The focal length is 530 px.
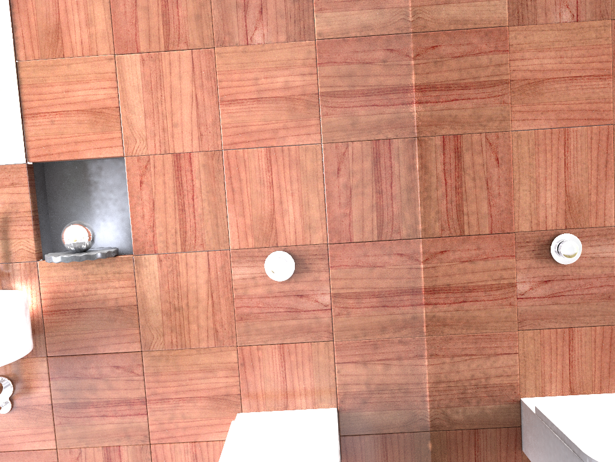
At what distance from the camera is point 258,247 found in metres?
1.71

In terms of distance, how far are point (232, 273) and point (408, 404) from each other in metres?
0.71

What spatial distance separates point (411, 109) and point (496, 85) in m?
0.76

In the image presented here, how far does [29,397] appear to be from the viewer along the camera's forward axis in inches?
69.8

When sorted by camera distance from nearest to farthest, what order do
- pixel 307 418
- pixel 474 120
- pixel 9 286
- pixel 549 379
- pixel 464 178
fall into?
1. pixel 549 379
2. pixel 474 120
3. pixel 464 178
4. pixel 307 418
5. pixel 9 286

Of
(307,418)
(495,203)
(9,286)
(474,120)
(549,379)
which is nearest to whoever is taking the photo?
(549,379)

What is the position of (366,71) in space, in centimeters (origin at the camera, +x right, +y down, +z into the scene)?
(18, -49, 165)

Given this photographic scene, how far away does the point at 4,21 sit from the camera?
167cm

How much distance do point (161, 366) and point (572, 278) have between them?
1.41m

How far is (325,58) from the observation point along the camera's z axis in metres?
1.65

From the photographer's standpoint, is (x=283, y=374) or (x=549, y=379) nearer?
(x=549, y=379)

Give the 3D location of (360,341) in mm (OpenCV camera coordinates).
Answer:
(170, 356, 1722)

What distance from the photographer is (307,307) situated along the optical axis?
1724 mm

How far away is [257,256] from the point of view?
5.62 feet

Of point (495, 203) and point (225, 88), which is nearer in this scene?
point (495, 203)

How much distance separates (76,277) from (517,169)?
143 centimetres

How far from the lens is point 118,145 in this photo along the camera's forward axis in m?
1.70

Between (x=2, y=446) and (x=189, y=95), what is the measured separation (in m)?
1.32

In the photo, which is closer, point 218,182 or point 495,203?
point 495,203

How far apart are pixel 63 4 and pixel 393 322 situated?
145cm

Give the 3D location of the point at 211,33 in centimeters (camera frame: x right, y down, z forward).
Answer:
(-30, -62, 166)

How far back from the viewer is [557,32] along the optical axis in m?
0.68

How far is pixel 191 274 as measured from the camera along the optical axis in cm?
173
